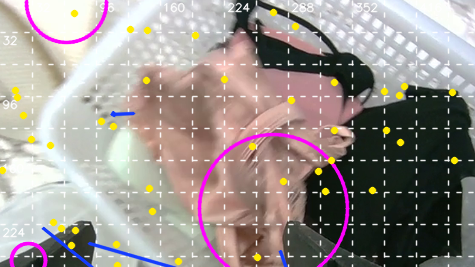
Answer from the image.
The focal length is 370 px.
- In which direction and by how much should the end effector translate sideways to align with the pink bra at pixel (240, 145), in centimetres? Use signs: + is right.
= 3.1
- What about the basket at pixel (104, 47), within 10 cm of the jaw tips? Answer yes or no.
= no
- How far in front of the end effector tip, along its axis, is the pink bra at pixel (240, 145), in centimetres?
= 8.7
